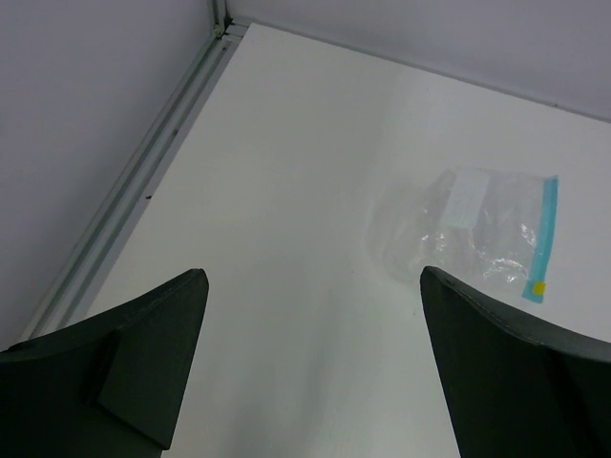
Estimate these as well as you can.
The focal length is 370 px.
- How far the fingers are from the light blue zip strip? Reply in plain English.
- Estimated at 450 mm.
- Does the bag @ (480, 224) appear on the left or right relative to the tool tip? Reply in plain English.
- Right!
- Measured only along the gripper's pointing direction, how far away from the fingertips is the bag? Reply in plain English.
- That'd be 250 mm.
